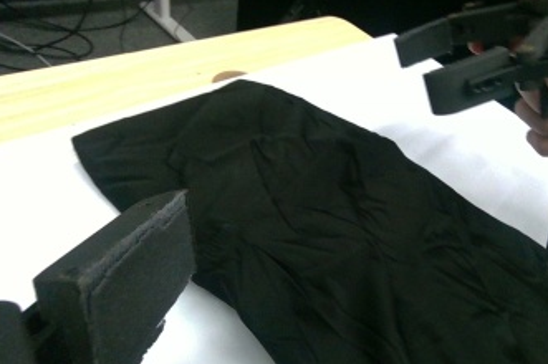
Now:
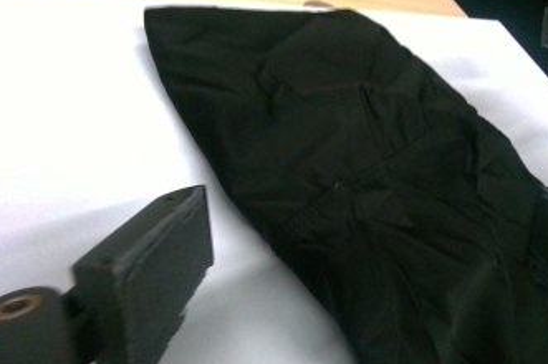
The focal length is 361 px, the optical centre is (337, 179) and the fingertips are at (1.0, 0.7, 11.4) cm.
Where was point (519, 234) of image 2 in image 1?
[407, 215]
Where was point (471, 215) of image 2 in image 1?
[343, 216]
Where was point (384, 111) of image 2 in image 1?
[273, 154]
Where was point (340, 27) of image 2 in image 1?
[230, 98]
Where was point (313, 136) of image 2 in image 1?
[218, 191]
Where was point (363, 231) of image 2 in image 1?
[254, 251]
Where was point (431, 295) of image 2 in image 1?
[314, 282]
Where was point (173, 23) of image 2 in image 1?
[94, 142]
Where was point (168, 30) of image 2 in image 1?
[92, 148]
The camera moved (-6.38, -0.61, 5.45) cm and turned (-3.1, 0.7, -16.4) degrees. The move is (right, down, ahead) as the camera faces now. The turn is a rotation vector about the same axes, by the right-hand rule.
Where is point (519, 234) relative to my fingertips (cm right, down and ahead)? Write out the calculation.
Same point in image 1: (407, 215)
Lens distortion: small
With the camera's turn undone = (407, 215) rotated by (3.1, -0.7, 16.4) degrees = (392, 213)
Disparity in x = 392 - 519 = -127 px
Pixels from centre = 392 - 337 = 55 px
Depth = (focal length * move right - pixels from centre * move ahead) / disparity = (361 * (-6.38) - 55 * 5.45) / (-127) = (-2303.18 - 299.75) / (-127) = -2602.93 / (-127) = 20.5 cm
Right of the camera = (x - centre x) * depth / focal length = (519 - 337) * 20.5 / 361 = 10.3 cm
Down from the camera = (y - centre y) * depth / focal length = (234 - 179) * 20.5 / 361 = 3.1 cm
From the fingertips = (right, down, depth) - fingertips = (10.3, 3.1, 20.5) - (1.0, 0.7, 11.4) = (9.3, 2.4, 9.1) cm
Between the fingers? no
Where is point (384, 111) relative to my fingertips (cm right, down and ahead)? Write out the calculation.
Same point in image 1: (273, 154)
Lens distortion: small
With the camera's turn undone = (273, 154) rotated by (3.1, -0.7, 16.4) degrees = (281, 117)
Disparity in x = 281 - 384 = -103 px
Pixels from centre = 281 - 337 = -56 px
Depth = (focal length * move right - pixels from centre * move ahead) / disparity = (361 * (-6.38) - (-56) * 5.45) / (-103) = (-2303.18 - (-305.2)) / (-103) = -1997.98 / (-103) = 19.4 cm
Right of the camera = (x - centre x) * depth / focal length = (384 - 337) * 19.4 / 361 = 2.5 cm
Down from the camera = (y - centre y) * depth / focal length = (111 - 179) * 19.4 / 361 = -3.7 cm
From the fingertips = (right, down, depth) - fingertips = (2.5, -3.7, 19.4) - (1.0, 0.7, 11.4) = (1.5, -4.4, 8.0) cm
Between the fingers? no
